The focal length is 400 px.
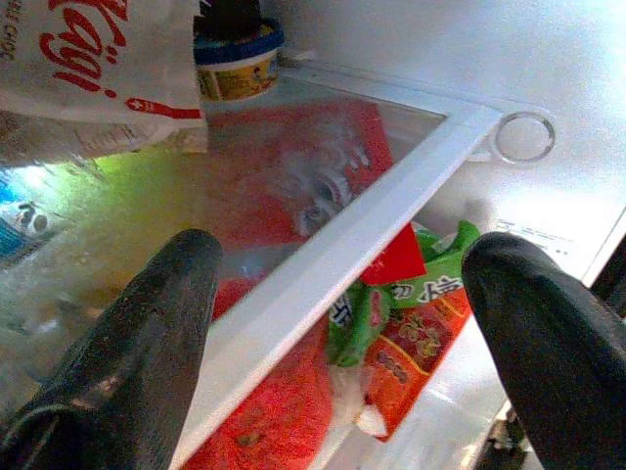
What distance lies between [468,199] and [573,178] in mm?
89

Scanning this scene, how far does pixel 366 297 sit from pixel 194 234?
226 millimetres

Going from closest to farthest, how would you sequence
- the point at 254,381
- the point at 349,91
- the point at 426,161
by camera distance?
the point at 254,381 → the point at 426,161 → the point at 349,91

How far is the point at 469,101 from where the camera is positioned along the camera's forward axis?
1.065 ft

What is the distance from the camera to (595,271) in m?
0.36

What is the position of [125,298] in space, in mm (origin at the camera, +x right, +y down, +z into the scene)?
(-34, 11, 70)

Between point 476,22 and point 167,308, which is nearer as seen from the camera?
point 167,308

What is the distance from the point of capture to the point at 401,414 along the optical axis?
340mm

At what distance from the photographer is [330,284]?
0.20 metres

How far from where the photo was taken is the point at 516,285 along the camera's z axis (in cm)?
7.8

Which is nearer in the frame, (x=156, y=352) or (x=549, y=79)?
(x=156, y=352)

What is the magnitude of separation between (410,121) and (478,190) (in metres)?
0.10

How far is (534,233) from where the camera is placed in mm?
368

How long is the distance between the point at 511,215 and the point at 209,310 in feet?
1.13

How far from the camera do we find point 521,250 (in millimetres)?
87

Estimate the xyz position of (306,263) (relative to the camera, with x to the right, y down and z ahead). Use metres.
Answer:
(-0.005, 0.015, 0.205)

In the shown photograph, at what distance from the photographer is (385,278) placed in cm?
30.7

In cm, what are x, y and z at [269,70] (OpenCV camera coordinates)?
(-4.7, -16.2, 39.5)

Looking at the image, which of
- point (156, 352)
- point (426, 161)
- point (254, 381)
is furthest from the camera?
point (426, 161)

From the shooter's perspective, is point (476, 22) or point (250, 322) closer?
point (250, 322)

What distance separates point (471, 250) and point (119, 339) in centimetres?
8.0

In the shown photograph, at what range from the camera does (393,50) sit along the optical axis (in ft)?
1.10

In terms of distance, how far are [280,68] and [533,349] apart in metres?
0.40
